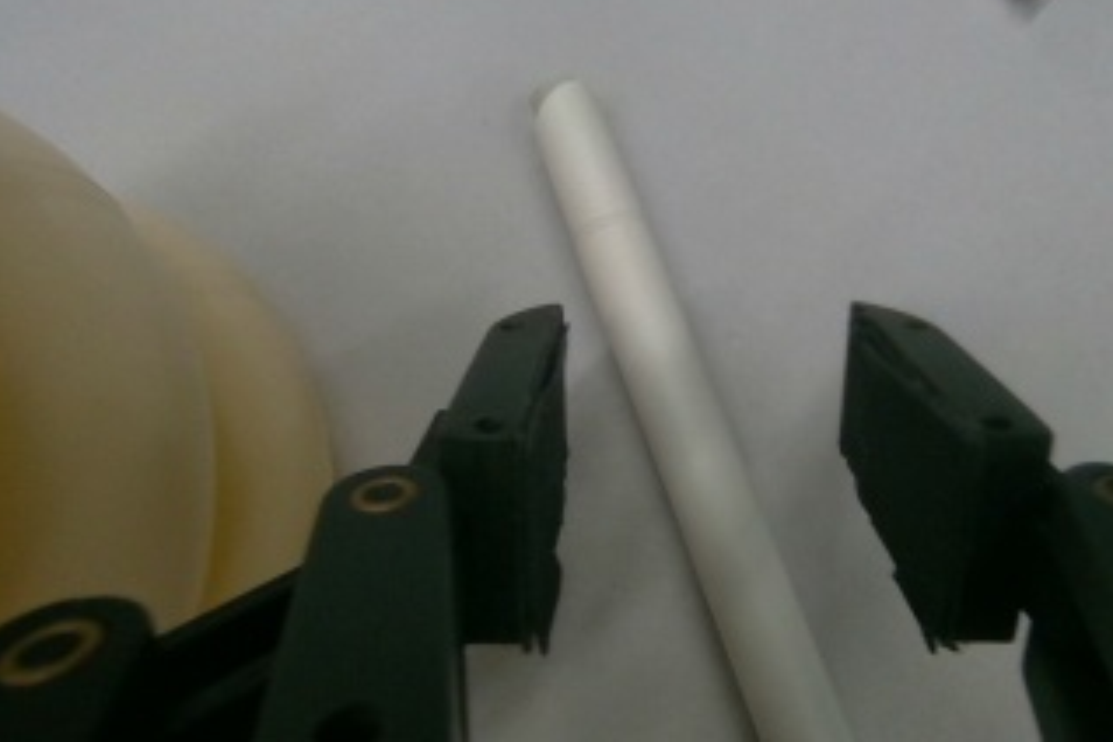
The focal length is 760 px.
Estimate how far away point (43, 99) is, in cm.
14.3
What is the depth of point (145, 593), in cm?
6.2
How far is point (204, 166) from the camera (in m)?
0.139
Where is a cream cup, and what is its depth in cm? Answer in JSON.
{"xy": [57, 390], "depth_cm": 6.2}
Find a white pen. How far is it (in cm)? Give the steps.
Location: (656, 372)
Edges: (647, 435), (718, 406)
Size in pixels = sqrt((718 - 647)^2 + (435 - 406)^2) = 77 px
Actual size ≈ 1.2 cm
Depth = focal length * actual size / size in pixels = 760 * 1.2 / 77 = 11.8 cm
